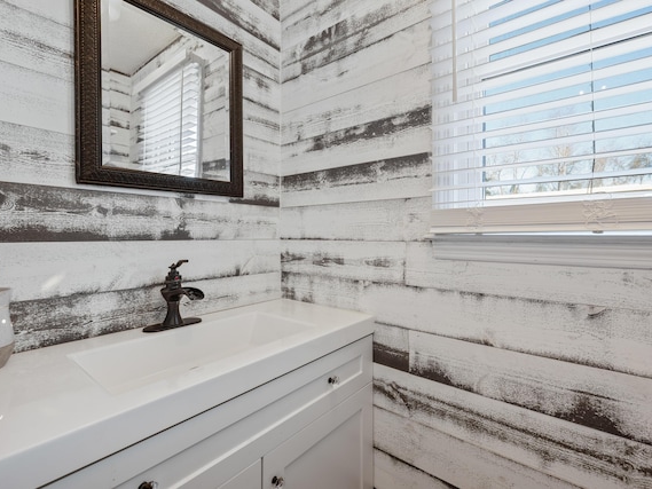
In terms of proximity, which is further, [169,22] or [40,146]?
[169,22]

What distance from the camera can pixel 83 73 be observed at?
102 cm

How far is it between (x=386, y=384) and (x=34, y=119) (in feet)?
4.54

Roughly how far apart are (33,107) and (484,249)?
1342mm

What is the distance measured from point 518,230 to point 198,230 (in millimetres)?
1093

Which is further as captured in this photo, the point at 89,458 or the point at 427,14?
the point at 427,14

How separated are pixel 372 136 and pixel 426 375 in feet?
2.94

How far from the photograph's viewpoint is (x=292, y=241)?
1595 mm

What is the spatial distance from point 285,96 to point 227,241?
744mm

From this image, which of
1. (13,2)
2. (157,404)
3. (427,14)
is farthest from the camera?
(427,14)

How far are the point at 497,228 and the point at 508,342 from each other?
349 millimetres

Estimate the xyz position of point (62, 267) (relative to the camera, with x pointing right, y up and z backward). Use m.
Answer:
(-0.75, -0.07, -1.00)

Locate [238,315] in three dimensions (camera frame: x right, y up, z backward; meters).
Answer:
(-0.33, -0.27, -1.32)

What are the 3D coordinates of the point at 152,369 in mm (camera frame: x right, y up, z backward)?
(-532, -385, -1067)

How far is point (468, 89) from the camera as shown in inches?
40.8

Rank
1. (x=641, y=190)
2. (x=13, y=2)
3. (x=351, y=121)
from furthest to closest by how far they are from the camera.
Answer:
(x=351, y=121)
(x=13, y=2)
(x=641, y=190)

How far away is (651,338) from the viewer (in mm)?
786

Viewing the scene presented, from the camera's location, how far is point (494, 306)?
102cm

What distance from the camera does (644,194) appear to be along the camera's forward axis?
0.76 metres

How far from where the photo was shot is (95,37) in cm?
104

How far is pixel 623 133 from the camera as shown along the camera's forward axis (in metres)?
0.79

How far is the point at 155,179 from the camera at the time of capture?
1.16 m

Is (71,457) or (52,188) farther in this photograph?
(52,188)
